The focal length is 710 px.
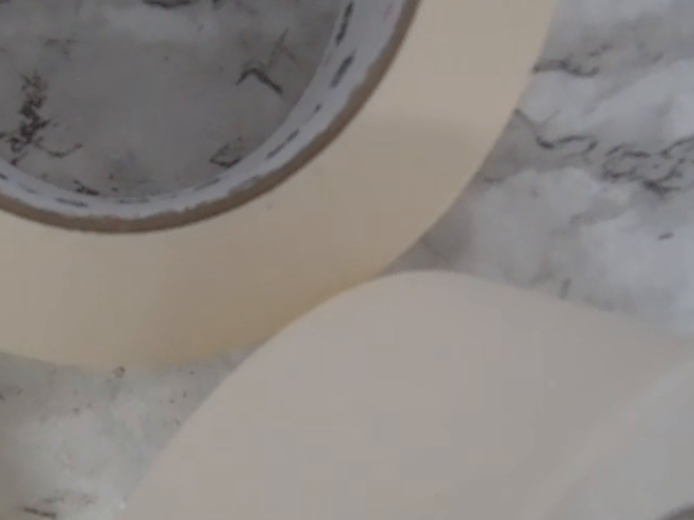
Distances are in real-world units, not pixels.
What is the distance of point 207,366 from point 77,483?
33 mm

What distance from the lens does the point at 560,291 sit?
14.8 cm

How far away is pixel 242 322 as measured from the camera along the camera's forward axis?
0.313 ft

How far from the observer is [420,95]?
3.89 inches

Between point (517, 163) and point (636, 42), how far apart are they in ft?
0.09

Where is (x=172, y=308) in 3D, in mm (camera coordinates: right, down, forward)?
(-24, 6, 92)

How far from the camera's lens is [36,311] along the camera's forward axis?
8.6 cm

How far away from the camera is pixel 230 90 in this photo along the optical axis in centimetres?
12.4

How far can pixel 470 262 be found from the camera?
142mm

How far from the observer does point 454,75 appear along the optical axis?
3.94 inches

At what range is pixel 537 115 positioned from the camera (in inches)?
5.59

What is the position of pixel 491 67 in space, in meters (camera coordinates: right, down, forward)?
(0.017, -0.022, 0.101)

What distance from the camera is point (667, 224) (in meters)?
0.15

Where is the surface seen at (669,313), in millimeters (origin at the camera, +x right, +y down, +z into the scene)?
(58, 11, 156)
